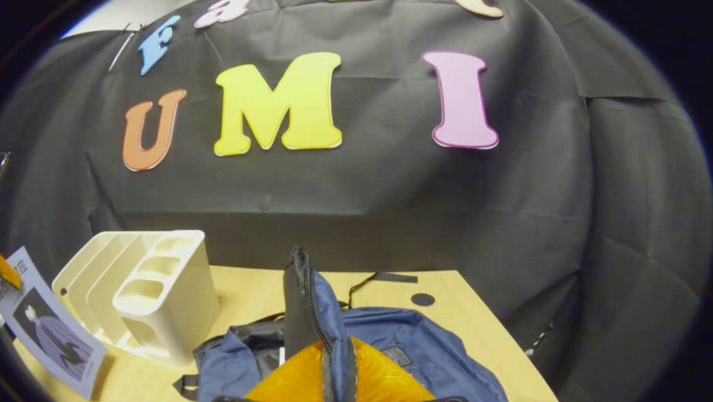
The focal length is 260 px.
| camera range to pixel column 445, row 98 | 54 cm |
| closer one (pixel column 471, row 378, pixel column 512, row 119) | pixel column 471, row 378 |
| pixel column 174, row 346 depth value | 25 cm |
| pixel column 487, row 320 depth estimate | 44 cm |
